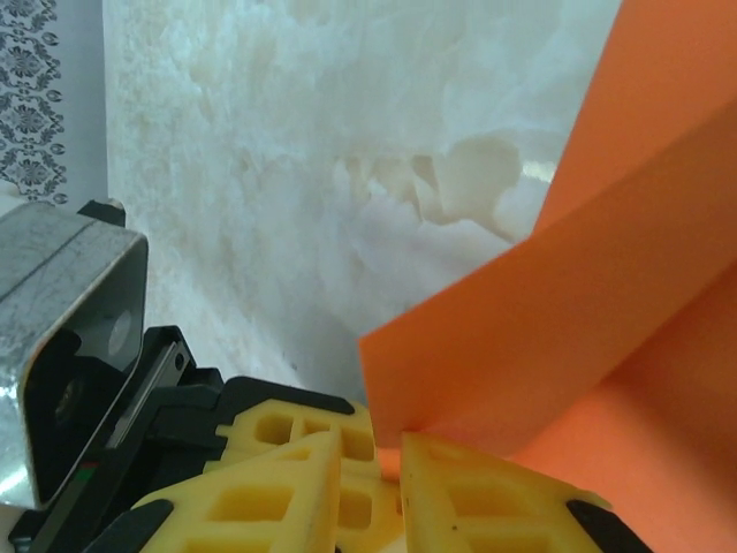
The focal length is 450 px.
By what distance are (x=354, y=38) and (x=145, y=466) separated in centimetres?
15.1

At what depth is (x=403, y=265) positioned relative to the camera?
0.153m

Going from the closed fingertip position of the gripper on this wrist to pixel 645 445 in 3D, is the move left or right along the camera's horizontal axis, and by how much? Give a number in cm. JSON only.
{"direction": "right", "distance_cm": 5.4}

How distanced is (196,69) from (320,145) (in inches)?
5.86

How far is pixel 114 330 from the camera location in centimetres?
8.8

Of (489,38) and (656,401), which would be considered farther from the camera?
(489,38)

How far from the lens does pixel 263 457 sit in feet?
0.253

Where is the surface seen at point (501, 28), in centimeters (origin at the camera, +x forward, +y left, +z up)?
(11.7, -3.5, 6.6)

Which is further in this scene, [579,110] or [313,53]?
[313,53]

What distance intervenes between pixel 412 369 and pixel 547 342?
0.025m

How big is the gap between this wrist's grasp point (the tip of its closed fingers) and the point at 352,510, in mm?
32

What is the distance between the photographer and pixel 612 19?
97mm

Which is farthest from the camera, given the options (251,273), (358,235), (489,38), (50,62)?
(50,62)

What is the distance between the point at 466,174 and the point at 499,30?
38mm

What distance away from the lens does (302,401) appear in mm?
134

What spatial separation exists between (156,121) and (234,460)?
0.320 m

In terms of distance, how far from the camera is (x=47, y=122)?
50.5cm

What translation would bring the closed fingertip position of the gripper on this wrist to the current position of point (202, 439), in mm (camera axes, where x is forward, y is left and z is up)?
(23, 44, -6)

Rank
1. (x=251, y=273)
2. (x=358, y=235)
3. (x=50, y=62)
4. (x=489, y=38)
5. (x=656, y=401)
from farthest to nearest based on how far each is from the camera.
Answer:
1. (x=50, y=62)
2. (x=251, y=273)
3. (x=358, y=235)
4. (x=489, y=38)
5. (x=656, y=401)

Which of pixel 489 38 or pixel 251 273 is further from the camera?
pixel 251 273

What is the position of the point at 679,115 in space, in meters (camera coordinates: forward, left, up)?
(0.080, -0.055, 0.029)

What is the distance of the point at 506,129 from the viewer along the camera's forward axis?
0.119 meters

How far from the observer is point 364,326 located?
172 mm

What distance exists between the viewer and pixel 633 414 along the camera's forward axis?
0.090 metres

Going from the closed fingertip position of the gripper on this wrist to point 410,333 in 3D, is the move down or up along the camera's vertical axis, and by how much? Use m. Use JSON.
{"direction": "up", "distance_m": 0.026}

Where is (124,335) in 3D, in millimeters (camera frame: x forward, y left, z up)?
(93, 50, -11)

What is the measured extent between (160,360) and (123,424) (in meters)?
0.025
